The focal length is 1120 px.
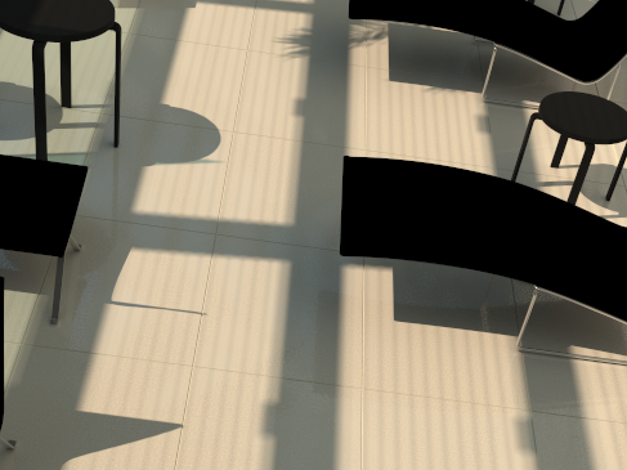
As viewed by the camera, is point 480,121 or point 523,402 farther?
point 480,121

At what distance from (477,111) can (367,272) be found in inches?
84.1

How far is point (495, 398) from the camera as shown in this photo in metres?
5.48

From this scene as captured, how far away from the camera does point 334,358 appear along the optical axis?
5557 mm

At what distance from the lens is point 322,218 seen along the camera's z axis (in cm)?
659

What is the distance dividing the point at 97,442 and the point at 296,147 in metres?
2.88

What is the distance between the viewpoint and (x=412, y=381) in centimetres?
550

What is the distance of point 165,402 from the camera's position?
5.12 m

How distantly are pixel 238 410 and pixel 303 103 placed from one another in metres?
3.02

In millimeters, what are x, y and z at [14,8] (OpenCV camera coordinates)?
(-1612, -1186, 6426)

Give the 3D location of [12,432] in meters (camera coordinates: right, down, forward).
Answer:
(-1.32, 0.84, 4.81)

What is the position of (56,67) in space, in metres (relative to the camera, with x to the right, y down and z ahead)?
(-1.67, -1.05, 7.63)

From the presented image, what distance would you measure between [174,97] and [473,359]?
289 cm

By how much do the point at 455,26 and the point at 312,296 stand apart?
265 cm

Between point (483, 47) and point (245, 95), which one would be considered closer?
point (245, 95)

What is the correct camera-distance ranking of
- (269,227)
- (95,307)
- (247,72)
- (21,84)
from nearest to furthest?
(95,307), (269,227), (21,84), (247,72)

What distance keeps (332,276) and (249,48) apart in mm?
2625

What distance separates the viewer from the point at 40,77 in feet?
20.7

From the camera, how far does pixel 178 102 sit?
24.5ft

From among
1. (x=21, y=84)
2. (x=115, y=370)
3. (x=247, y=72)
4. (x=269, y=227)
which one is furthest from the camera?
(x=247, y=72)

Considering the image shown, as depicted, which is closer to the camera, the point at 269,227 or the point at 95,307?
the point at 95,307

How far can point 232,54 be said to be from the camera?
8.13m

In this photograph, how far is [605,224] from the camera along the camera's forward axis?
6.41m
